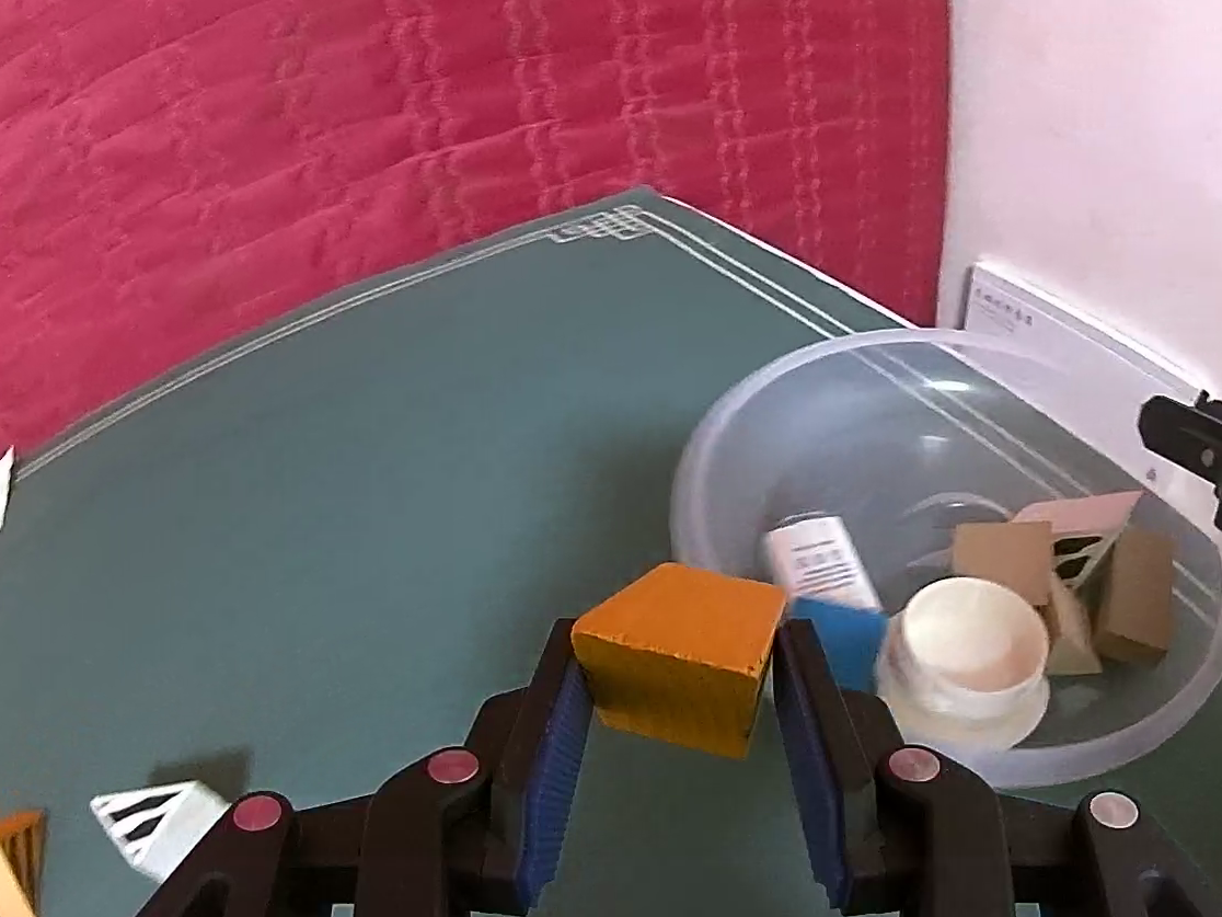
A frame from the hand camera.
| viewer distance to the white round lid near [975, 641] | 0.20 metres |
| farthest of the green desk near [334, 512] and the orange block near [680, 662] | The green desk |
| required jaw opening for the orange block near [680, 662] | 0.03 metres |
